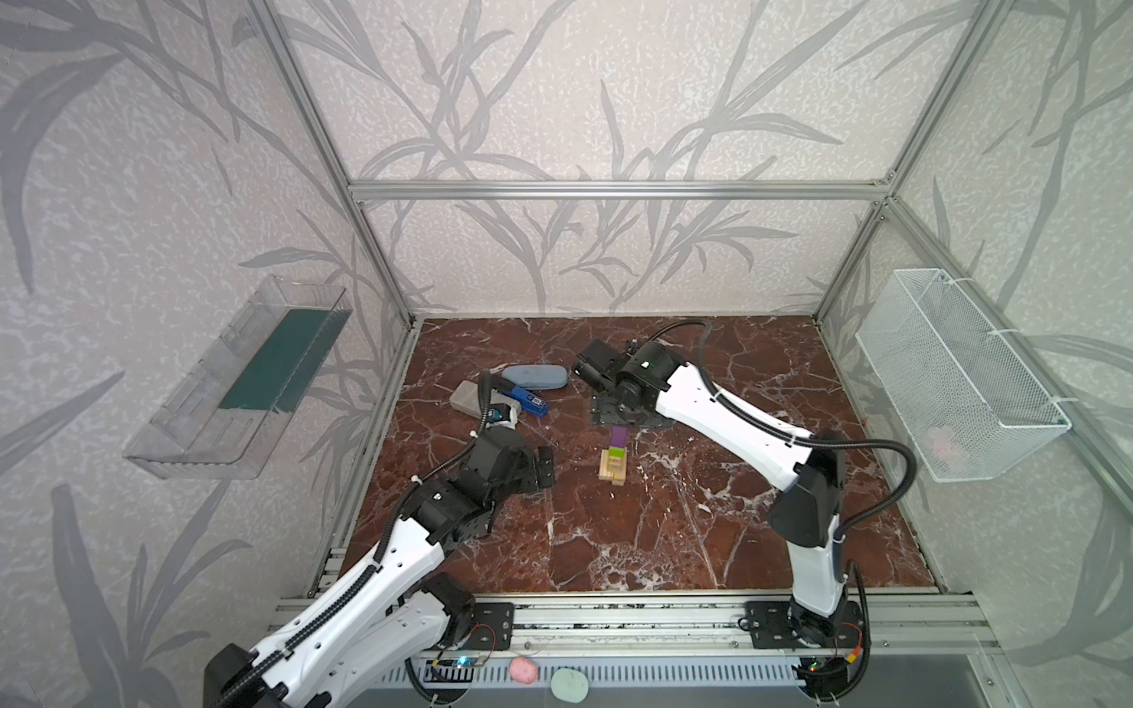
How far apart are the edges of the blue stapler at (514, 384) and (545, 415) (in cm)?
10.3
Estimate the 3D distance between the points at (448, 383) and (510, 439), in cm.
56.5
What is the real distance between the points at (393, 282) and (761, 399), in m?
1.00
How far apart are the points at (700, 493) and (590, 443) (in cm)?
25.8
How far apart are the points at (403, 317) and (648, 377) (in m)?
0.94
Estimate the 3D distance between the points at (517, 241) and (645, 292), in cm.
38.2
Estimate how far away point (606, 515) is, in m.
0.88
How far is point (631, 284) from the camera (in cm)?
121.0
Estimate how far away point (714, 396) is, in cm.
52.6
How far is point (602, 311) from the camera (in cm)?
128.3
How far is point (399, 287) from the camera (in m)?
1.19
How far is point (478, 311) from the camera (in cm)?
127.8
